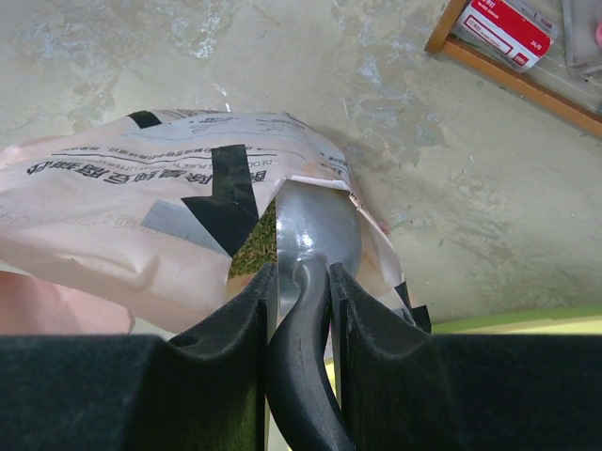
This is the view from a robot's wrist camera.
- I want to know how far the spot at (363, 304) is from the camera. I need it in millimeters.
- About 98 millimeters from the camera.
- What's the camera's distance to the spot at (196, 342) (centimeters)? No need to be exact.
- Close to 7 centimeters.
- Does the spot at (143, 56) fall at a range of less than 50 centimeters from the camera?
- Yes.
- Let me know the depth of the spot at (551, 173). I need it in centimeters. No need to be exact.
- I'd say 33 centimeters.
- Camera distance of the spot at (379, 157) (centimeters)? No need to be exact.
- It's 35 centimeters away.
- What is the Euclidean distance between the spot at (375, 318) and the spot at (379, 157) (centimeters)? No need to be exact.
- Just about 28 centimeters.
